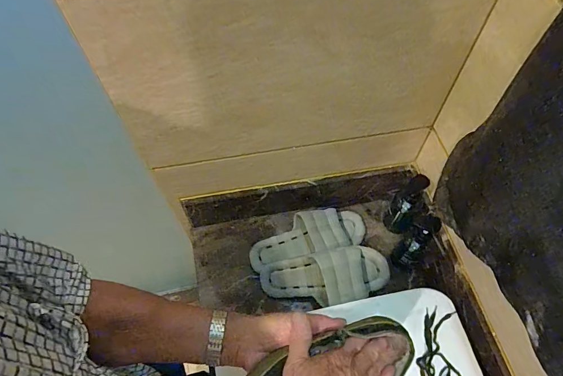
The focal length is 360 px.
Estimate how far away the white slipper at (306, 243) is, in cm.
81.5
